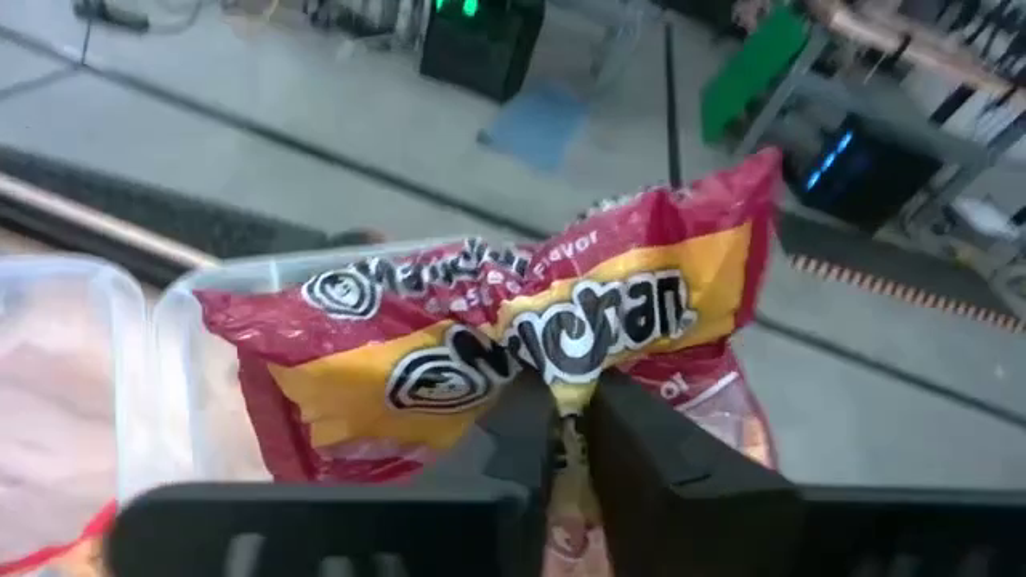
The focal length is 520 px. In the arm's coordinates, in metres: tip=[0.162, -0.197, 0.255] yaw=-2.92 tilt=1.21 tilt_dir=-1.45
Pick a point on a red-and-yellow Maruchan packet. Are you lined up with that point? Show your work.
Red-and-yellow Maruchan packet: at (529, 347)
Where the gripper would land if lowered straight down: (569, 379)
Error right in the image: about -0.012 m
Error up in the image: about -0.004 m
Image right, in the arm's axes = (cos(yaw), sin(yaw)) = (cos(-2.92), sin(-2.92)) = (-0.976, -0.220)
Image up, in the arm's axes = (-sin(yaw), cos(yaw)) = (0.220, -0.976)
Move = error right * image right + error up * image up = -0.012 * (-0.976, -0.220) + (-0.004) * (0.220, -0.976) = (0.011, 0.007) m
New position = tip + move = (0.162, -0.197) + (0.011, 0.007) = (0.173, -0.190) m
Length of the move = sqrt(0.011^2 + 0.007^2) = 0.013 m
Lined up (within 0.02 m)? 0.013 < 0.02, so yes
